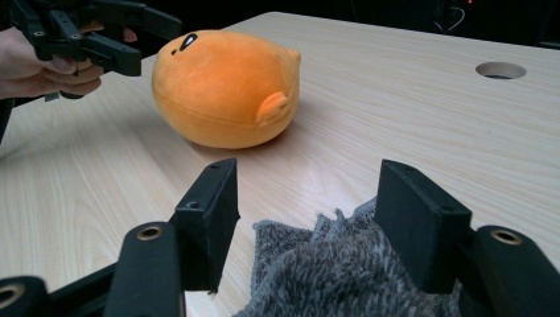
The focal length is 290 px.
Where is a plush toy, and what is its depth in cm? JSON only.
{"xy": [226, 74], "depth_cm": 23.7}
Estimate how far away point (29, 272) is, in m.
0.217
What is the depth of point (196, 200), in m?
0.074
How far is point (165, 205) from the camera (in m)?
0.251
